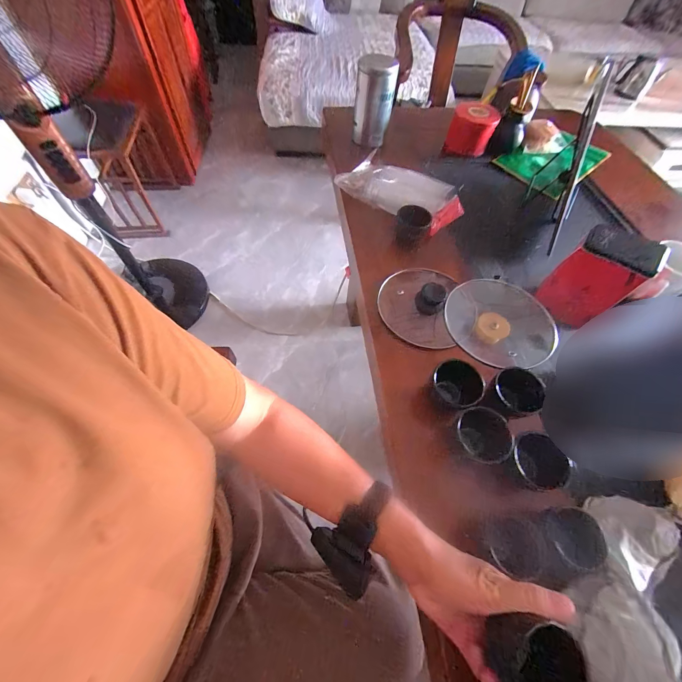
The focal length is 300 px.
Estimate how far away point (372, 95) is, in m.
0.663
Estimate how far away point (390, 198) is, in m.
0.581
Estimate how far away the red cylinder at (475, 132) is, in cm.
76.6
